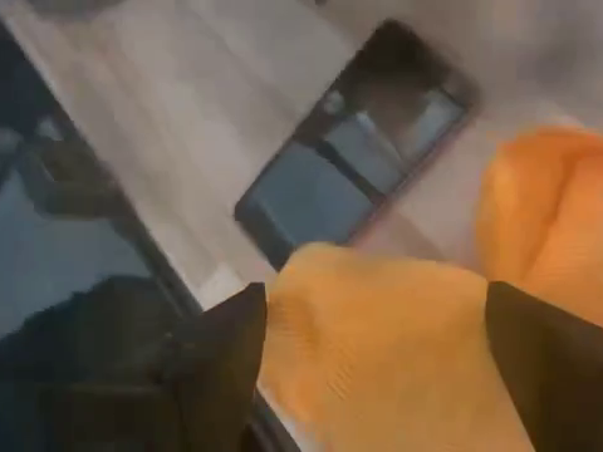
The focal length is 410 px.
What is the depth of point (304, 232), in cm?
24.7
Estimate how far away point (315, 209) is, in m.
0.245
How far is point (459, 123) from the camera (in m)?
0.214
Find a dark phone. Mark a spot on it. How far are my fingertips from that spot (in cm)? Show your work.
Where the fingertips would meet: pixel (376, 298), depth ≈ 10.9 cm
Dark phone: pixel (398, 101), depth ≈ 22.8 cm
Ahead = object depth − fingertip depth = 22.8 − 10.9 = 11.9 cm
Right of the fingertips ≈ 2.4 cm
Down from the fingertips ≈ -9.0 cm
Straight-line distance = √(ahead² + right² + down²) = √(11.9² + 2.4² + (-9.0)²) = 15.1 cm
